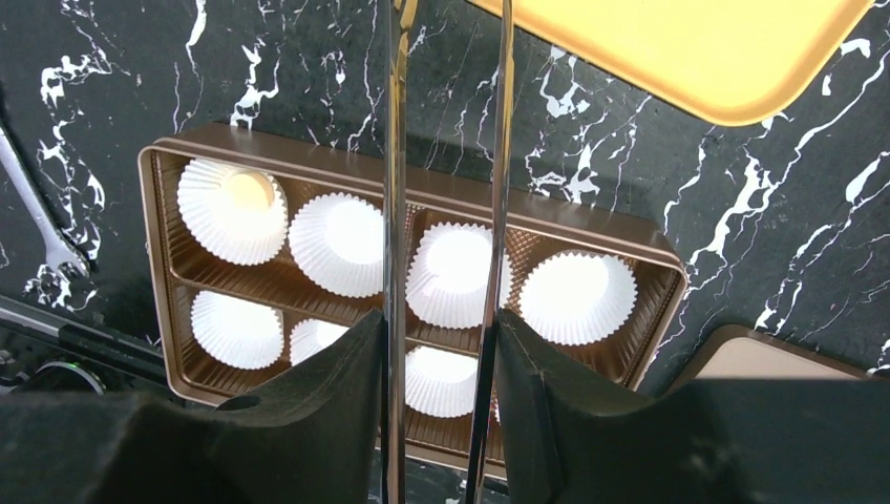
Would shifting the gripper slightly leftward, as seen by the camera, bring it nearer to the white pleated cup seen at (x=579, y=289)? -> No.
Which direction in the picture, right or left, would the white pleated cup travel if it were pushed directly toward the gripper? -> Left.
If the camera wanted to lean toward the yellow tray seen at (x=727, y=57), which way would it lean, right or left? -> Right.
